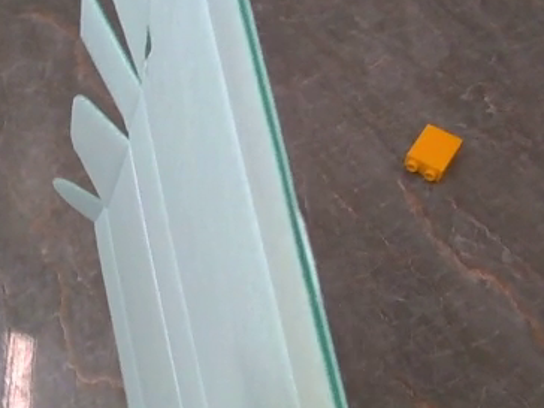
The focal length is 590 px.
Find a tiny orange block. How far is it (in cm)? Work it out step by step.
Location: (434, 150)
Edges: (420, 177), (443, 130)
Size in pixels = √((443 − 420)² + (177 − 130)²) = 52 px
Actual size ≈ 4.4 cm
Depth = focal length × actual size / size in pixels = 590 × 4.4 / 52 = 49.9 cm
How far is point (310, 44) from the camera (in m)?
0.56
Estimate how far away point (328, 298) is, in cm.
43.3
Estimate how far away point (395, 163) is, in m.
0.49
